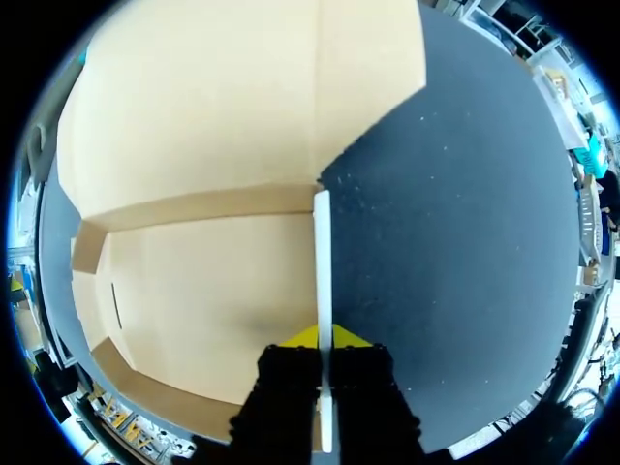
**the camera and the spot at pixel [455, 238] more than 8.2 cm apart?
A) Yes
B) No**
A) Yes

